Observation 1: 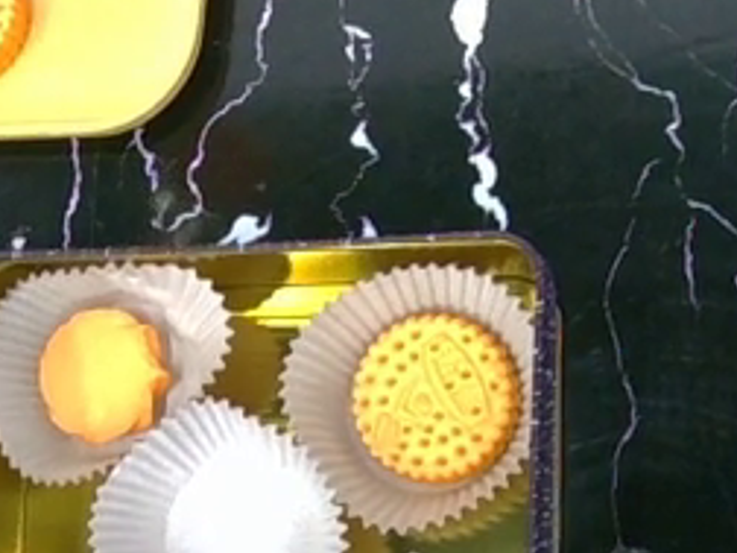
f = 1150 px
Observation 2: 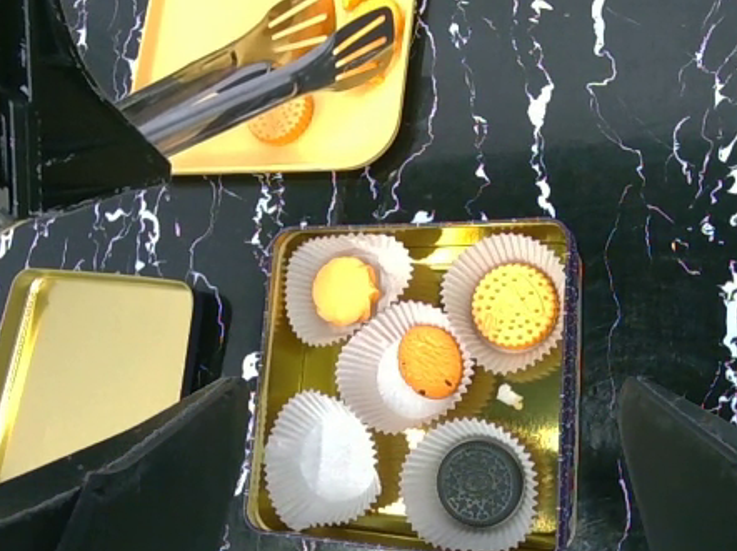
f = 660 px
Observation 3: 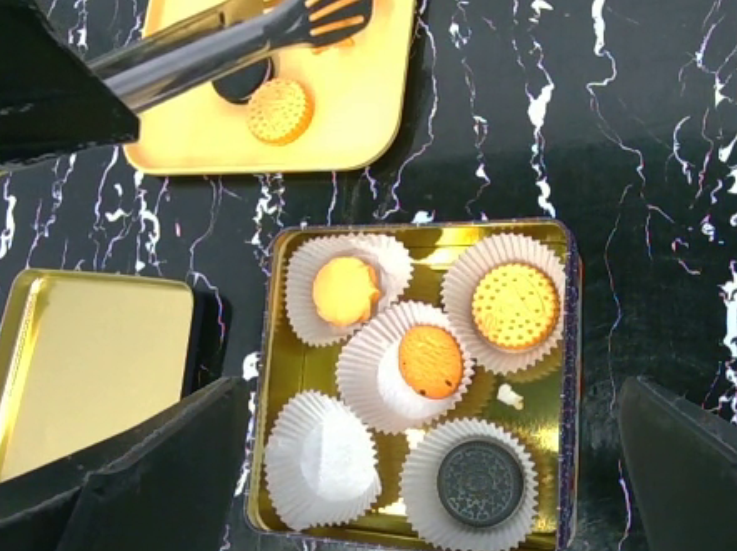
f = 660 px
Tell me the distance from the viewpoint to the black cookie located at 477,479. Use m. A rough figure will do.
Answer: 0.35 metres
